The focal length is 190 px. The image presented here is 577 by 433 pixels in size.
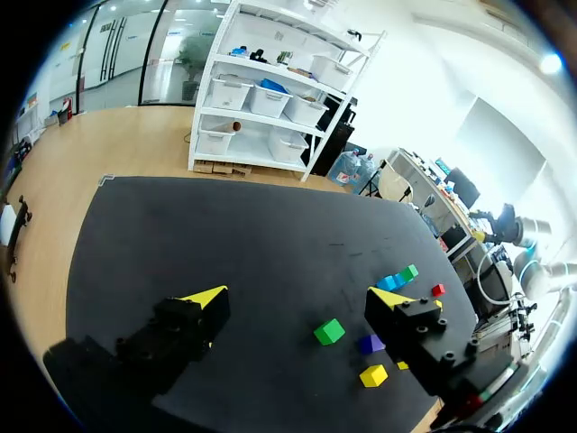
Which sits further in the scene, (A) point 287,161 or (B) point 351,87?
(A) point 287,161

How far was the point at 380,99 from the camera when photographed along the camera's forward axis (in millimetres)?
2017

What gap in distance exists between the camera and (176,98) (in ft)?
6.353

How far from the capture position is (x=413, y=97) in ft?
6.587

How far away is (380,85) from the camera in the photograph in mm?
1851

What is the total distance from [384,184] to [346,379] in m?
1.702

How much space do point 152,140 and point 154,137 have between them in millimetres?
56

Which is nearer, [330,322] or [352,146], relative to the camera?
[330,322]

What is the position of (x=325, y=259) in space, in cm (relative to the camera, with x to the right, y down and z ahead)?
(5.7, 7.9, 37.7)

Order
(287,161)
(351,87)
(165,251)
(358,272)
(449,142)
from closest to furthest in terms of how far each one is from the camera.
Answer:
1. (165,251)
2. (358,272)
3. (351,87)
4. (287,161)
5. (449,142)

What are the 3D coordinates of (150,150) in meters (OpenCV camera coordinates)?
(-1.387, -0.665, 1.305)

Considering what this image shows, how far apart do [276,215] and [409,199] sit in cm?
148.3

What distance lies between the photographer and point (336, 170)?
6.830 ft

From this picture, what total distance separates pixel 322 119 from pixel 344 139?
0.316m

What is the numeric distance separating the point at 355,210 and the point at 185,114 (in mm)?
2610

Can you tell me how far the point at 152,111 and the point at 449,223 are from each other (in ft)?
14.851

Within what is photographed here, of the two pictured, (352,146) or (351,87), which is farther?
(352,146)

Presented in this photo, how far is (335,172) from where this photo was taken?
2.099 metres

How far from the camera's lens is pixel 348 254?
414 mm

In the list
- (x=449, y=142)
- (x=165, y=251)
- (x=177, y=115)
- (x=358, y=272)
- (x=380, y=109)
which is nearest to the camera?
(x=165, y=251)

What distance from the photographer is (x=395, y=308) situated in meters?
0.074

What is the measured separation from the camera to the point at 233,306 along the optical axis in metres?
0.244

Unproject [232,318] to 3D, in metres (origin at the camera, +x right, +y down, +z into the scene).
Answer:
(-0.091, 0.138, 0.230)
